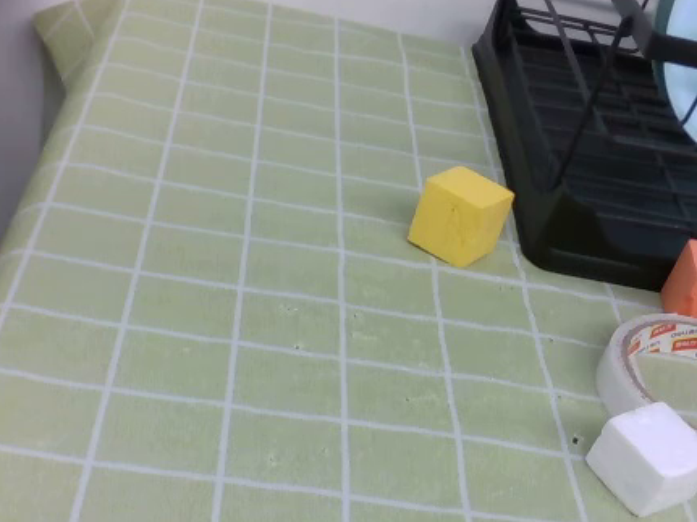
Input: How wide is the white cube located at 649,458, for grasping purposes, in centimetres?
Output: Maybe 4.7 cm.
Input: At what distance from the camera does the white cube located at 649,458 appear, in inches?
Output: Roughly 15.1 in from the viewpoint.
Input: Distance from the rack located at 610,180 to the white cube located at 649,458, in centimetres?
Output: Straight line: 27.5 cm.
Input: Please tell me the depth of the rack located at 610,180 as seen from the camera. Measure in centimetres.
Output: That's 60.8 cm.
